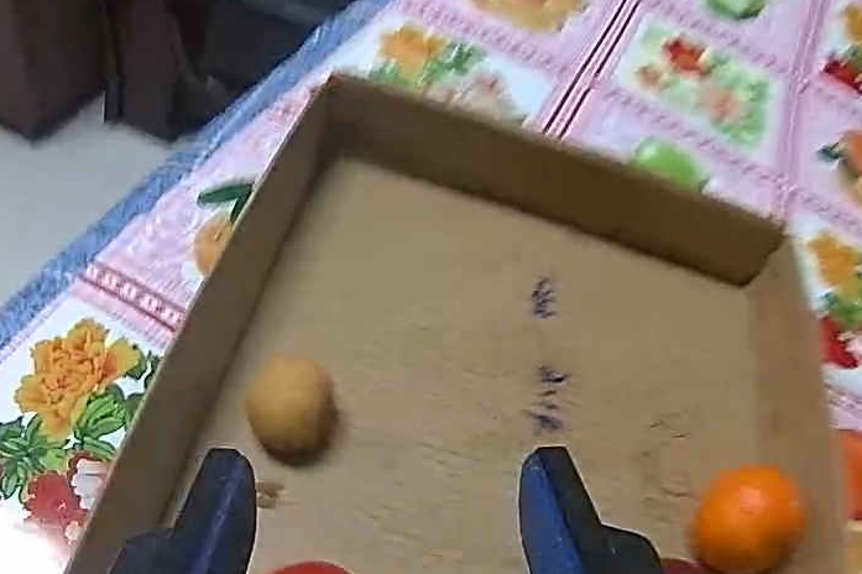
Turn this photo 90° to the right: does the tangerine seen at (748, 522) end up below or above the tan round fruit seen at (288, 406)?
below
Suppose the tan round fruit seen at (288, 406) and the tangerine seen at (748, 522) swapped positions. From the camera's view, which side of the tan round fruit seen at (288, 406) would the tangerine seen at (748, 522) sit on, right or left?
left
